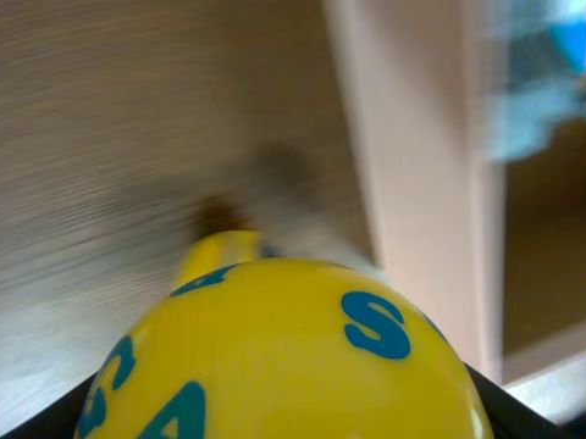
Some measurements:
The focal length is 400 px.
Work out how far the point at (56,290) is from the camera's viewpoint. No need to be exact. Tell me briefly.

I'd estimate 211 mm.

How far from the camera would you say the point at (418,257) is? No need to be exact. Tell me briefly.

It's 196 mm away.

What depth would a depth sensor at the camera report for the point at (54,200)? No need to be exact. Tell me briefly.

Approximately 193 mm.

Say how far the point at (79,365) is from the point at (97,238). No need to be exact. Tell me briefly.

It comes to 86 mm.

